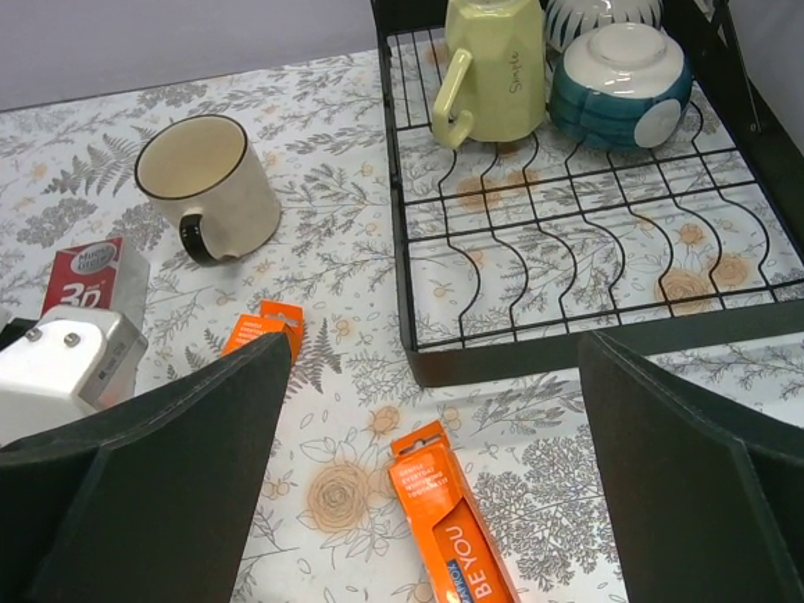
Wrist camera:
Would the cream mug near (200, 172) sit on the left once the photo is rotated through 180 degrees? no
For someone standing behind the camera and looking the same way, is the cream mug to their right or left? left
